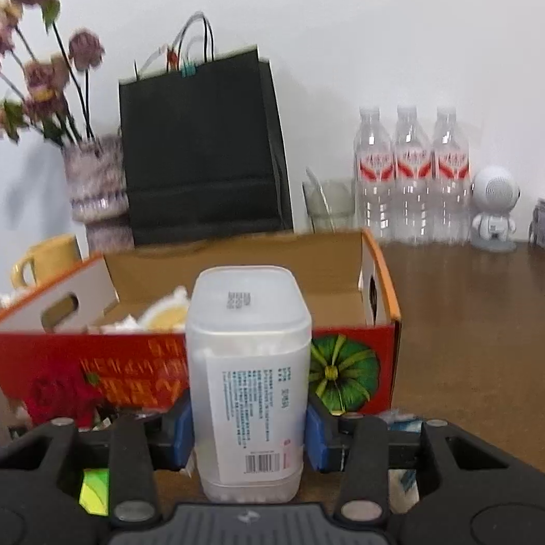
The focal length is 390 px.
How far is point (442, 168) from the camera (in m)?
0.521
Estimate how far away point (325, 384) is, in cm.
22.1
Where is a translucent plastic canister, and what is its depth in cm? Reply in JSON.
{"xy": [249, 373], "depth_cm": 10.5}
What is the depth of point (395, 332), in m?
0.203
